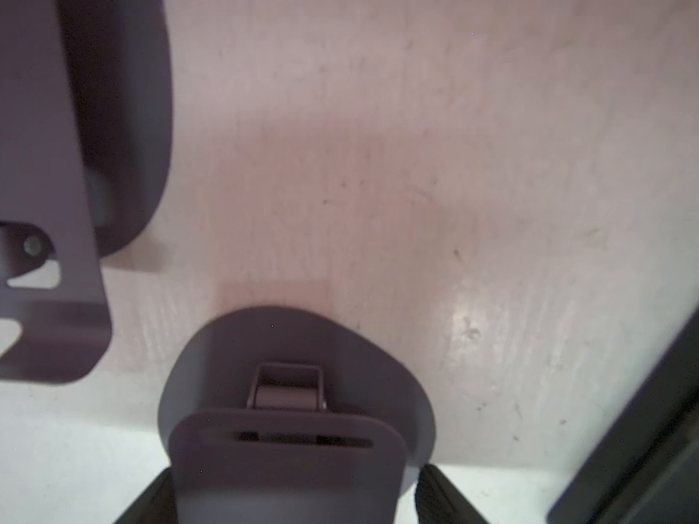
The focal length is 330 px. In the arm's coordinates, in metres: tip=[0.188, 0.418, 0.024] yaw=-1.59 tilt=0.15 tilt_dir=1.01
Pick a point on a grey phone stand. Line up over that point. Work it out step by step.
Grey phone stand: at (286, 513)
Where the gripper would land: (304, 485)
Gap right in the image ~ -0.004 m
Gap up in the image ~ 0.000 m
Image right, in the arm's axes = (cos(yaw), sin(yaw)) = (cos(-1.59), sin(-1.59)) = (-0.019, -1.000)
Image up, in the arm's axes = (-sin(yaw), cos(yaw)) = (1.000, -0.019)
Move = gap right * image right + gap up * image up = -0.004 * (-0.019, -1.000) + 0.000 * (1.000, -0.019) = (0.000, 0.004) m
New position = tip + move = (0.188, 0.418) + (0.000, 0.004) = (0.188, 0.422) m
Length of the move = sqrt(0.000**2 + 0.004**2) = 0.004 m
Lined up before the move (within 0.02 m)? 0.004 < 0.02, so yes
